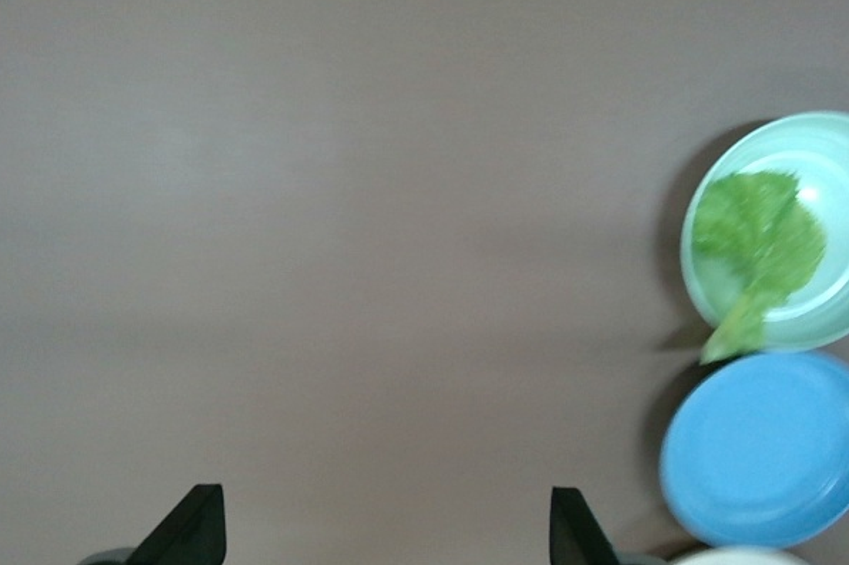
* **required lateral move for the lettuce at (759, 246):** Right
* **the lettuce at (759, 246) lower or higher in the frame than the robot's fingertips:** Higher
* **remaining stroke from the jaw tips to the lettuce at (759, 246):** 312 millimeters
